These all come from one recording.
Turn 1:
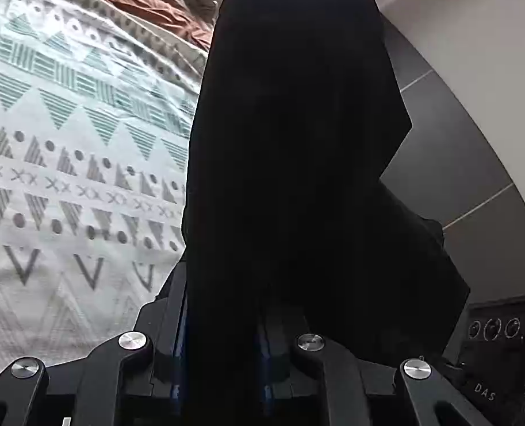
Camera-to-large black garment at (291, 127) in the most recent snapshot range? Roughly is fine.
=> 4 inches
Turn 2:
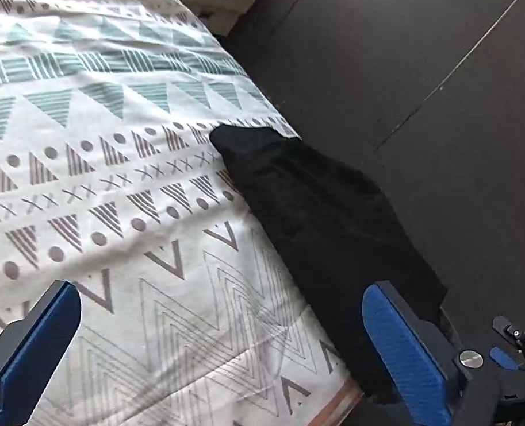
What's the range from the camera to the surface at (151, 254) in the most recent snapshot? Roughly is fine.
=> 13 inches
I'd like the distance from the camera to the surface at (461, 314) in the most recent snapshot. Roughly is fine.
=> 48 inches
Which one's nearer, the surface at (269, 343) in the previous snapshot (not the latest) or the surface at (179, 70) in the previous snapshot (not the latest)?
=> The surface at (269, 343) in the previous snapshot (not the latest)
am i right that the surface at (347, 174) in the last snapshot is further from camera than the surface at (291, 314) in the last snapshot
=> Yep
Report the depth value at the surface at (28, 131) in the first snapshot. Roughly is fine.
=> 14 inches
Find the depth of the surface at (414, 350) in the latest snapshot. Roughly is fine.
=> 3 inches
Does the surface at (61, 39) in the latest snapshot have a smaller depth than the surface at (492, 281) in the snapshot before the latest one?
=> Yep
